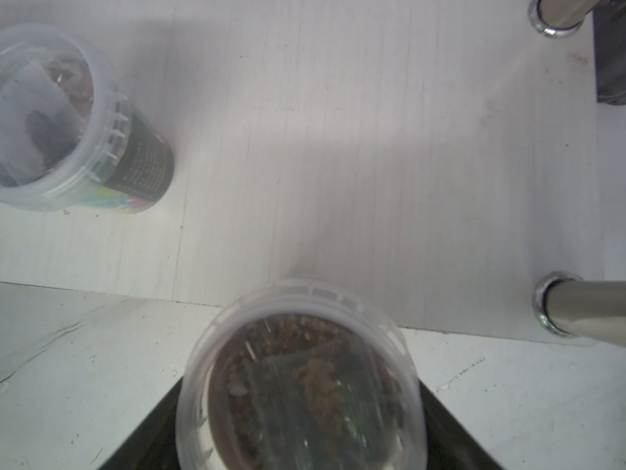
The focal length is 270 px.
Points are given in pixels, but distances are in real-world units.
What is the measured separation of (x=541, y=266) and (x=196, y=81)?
22.5cm

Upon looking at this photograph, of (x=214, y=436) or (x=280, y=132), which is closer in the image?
(x=214, y=436)

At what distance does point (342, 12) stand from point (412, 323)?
18.1 cm

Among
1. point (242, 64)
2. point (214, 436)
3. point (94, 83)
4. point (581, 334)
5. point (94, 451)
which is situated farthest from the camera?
point (94, 451)

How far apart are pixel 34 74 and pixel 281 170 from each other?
11.5 cm

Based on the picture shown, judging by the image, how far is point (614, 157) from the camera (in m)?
0.230

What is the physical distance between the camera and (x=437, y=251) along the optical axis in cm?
15.8

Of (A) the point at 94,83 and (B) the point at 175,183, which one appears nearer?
(A) the point at 94,83

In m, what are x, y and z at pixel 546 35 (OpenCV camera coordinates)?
(0.139, -0.111, 0.172)

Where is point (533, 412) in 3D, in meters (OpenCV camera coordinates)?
(0.159, 0.119, 0.211)

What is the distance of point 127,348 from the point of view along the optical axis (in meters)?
0.212

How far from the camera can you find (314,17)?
173 mm

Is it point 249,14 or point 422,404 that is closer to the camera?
point 422,404

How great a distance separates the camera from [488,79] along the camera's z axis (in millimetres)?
169

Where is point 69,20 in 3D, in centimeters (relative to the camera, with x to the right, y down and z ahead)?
(-16.6, -13.6, 17.3)

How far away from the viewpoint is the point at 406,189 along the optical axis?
0.530ft

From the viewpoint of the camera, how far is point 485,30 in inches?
6.80

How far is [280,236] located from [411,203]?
7.7 cm

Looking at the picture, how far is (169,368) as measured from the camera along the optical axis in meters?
0.210

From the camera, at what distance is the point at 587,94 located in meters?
0.169

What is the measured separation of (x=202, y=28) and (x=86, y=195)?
0.128 m

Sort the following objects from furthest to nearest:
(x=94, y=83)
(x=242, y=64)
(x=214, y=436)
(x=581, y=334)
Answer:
(x=242, y=64) > (x=581, y=334) > (x=94, y=83) > (x=214, y=436)

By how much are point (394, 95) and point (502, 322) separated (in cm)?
13.3
